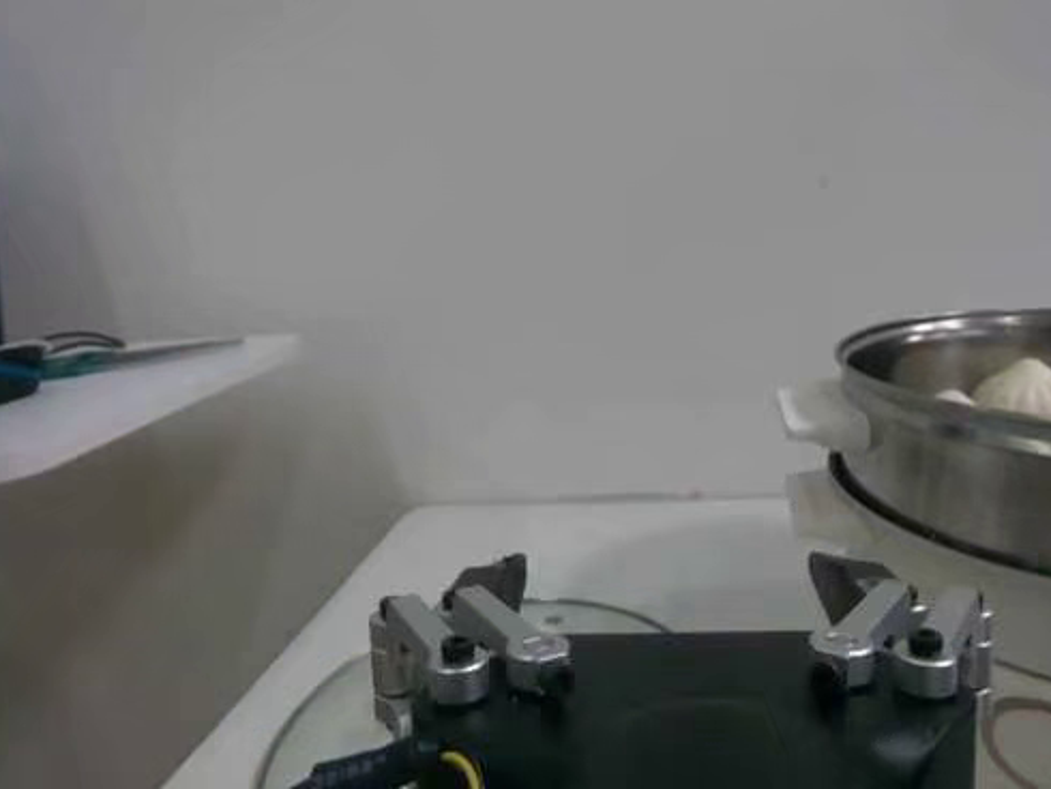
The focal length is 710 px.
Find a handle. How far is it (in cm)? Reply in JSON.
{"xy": [824, 423], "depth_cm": 38.9}
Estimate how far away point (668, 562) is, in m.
0.642
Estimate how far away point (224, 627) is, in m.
0.860
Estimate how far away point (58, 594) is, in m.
0.858
